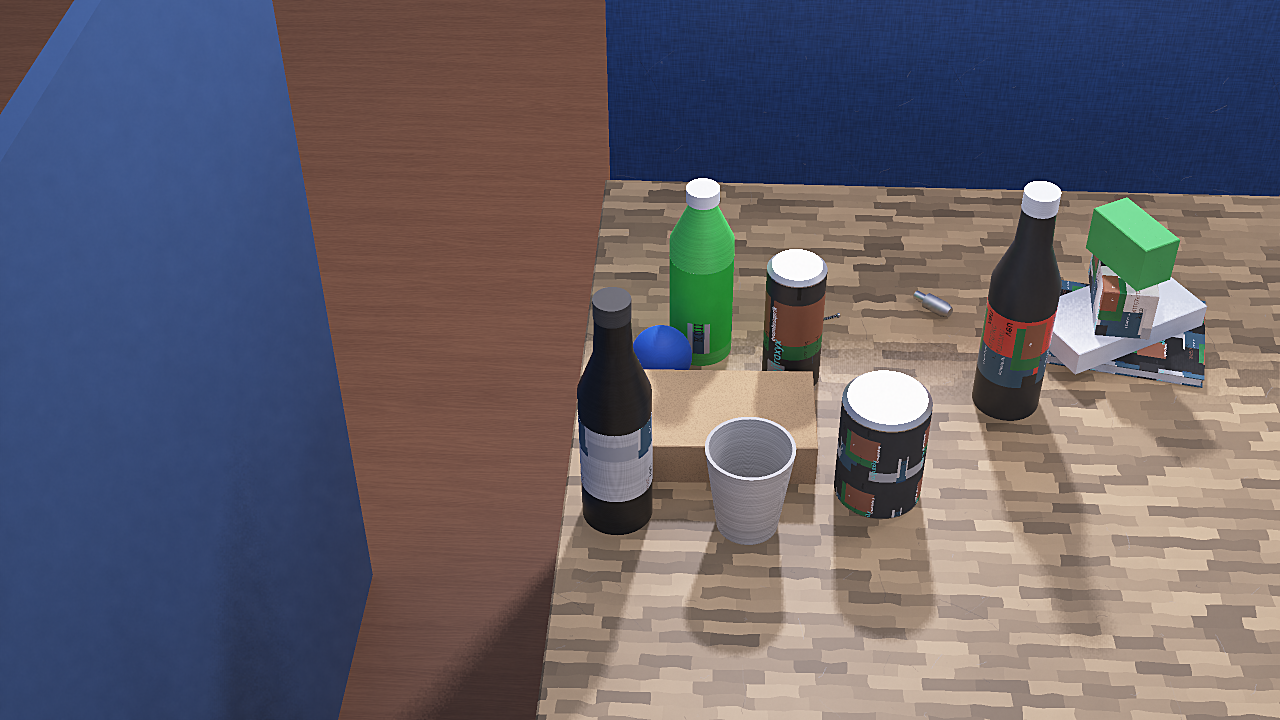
1. Is the surface at column 533, row 514 or is the cup at column 751, row 457 the farther one from the camera?
The surface at column 533, row 514
2. Guess how far the bottle at column 702, row 274 is from the lens. Use feet.
4.8 ft
3. checking depth order, the plug at column 933, row 304 or the can at column 882, row 444 nearer the camera?
The can
4. Depth of the surface at column 154, row 707 from the viewer (feet)?
4.5 ft
5. How much farther off is the surface at column 1186, row 321 than the surface at column 842, row 656 (feet)?
0.9 ft
6. What's the depth of the surface at column 914, row 91 in this frame (feet)?
6.2 ft
